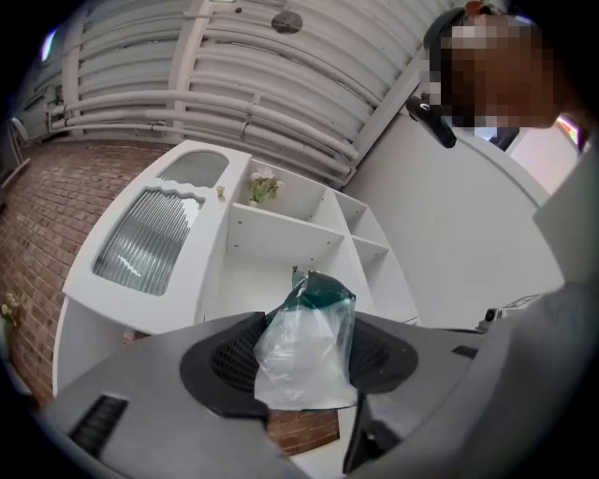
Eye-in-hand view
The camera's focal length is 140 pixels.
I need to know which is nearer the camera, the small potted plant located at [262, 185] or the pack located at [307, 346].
the pack

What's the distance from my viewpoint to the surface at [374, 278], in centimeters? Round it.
65 centimeters

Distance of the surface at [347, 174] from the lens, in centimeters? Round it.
129 centimeters

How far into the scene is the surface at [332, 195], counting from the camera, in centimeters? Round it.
67 centimeters

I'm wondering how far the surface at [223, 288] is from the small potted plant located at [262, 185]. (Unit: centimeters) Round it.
41 centimeters

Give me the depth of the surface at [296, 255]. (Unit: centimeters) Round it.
58 centimeters

